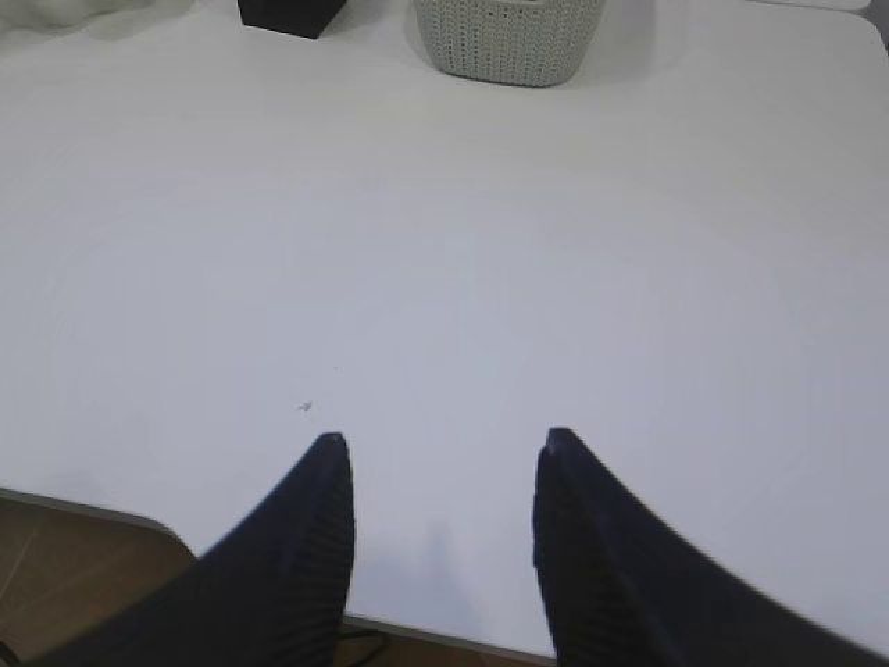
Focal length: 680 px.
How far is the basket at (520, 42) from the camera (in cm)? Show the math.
Physical size ≈ 12.9 cm
Edge pixels: (424, 43), (588, 43)
Apparent size = 588 − 424 = 164 px
Depth = focal length × physical size / apparent size = 680 × 12.9 / 164 = 53.5 cm
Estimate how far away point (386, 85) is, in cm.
54.9
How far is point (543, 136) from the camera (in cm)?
51.2
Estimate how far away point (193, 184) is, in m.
0.474
